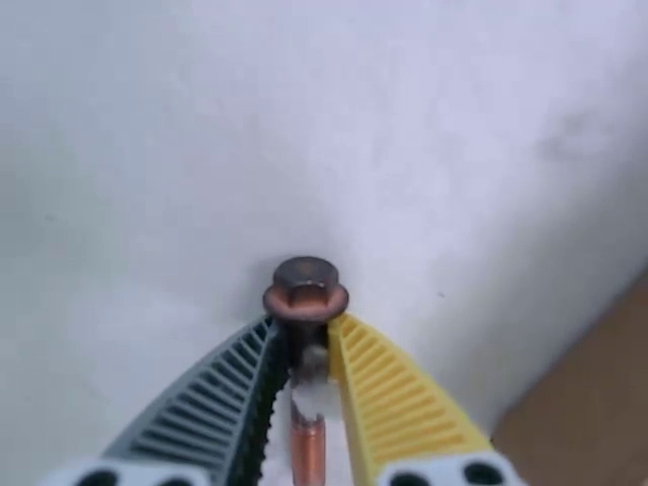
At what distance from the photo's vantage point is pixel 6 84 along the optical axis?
10.2 cm

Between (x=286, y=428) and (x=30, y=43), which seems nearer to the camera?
(x=30, y=43)

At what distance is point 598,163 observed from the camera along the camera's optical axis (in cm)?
10.6

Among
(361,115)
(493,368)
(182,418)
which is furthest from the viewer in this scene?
(493,368)

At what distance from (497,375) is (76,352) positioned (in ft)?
0.38

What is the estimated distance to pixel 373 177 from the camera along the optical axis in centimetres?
10.8

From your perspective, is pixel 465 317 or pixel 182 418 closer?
pixel 182 418

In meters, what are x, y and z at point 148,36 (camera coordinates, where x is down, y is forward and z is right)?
(-0.044, 0.098, -0.038)

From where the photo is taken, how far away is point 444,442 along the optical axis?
80 millimetres

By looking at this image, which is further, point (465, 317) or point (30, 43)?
point (465, 317)

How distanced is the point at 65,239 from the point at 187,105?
1.85 inches

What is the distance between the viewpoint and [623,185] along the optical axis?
4.25 inches

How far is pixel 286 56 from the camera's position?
0.10 meters

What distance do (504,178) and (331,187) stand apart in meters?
0.04

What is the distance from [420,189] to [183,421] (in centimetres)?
7.1

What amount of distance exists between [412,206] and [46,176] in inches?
3.46

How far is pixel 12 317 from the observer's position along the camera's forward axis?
0.405ft

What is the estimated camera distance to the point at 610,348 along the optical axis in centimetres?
11.3

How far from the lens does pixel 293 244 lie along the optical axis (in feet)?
0.38

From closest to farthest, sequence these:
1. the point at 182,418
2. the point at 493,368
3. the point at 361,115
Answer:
the point at 182,418 → the point at 361,115 → the point at 493,368

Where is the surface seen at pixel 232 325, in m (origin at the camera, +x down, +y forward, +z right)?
(0.022, 0.123, -0.025)

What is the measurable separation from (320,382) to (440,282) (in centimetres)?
4.0

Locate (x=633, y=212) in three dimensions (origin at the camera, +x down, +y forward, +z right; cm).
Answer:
(-0.8, 11.0, 7.4)
